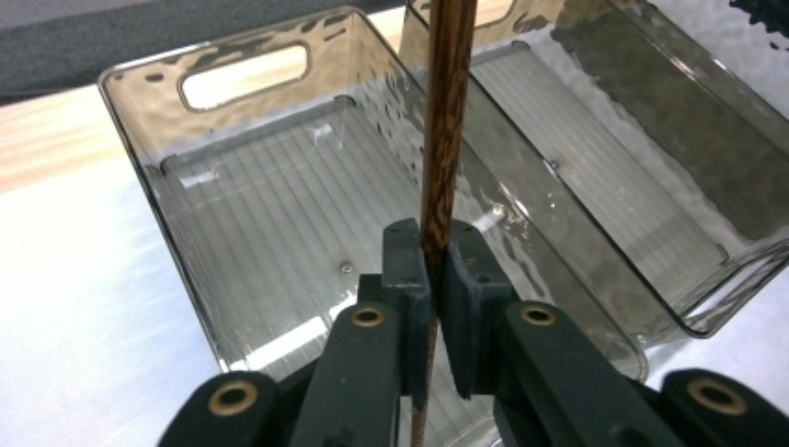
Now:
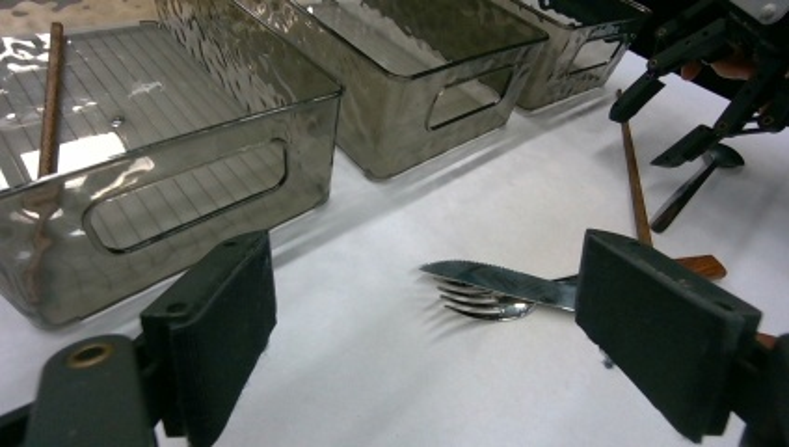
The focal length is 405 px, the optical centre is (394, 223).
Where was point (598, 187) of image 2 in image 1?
out of view
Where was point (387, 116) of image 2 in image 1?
[657, 341]
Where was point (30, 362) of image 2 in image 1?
out of view
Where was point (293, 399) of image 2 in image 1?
out of view
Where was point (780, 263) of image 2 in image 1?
out of view
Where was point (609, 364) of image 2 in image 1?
out of view
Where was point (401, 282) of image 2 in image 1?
out of view
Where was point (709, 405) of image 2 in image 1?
on the gripper
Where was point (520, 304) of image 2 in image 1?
out of view
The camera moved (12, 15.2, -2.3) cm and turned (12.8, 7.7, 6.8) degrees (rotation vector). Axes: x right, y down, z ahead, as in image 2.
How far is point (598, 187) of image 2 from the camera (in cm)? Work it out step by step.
Same point in image 1: out of view, so can't triangulate
Estimated depth ≈ 30.9 cm
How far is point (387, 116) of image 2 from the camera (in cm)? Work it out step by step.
Same point in image 1: (657, 341)
Lens distortion: small
Corrected for the turn = (657, 341) rotated by (-12.8, -7.7, -6.8) degrees = (620, 403)
Shift in y = 403 − 116 = 287 px
Pixels from centre = 403 − 223 = 180 px
Depth = (focal length × move down − pixels from centre × move ahead) ÷ shift = (405 × 15.2 − 180 × (-2.3)) ÷ 287 = (6156 − (-414)) ÷ 287 = 6570 ÷ 287 = 22.9 cm
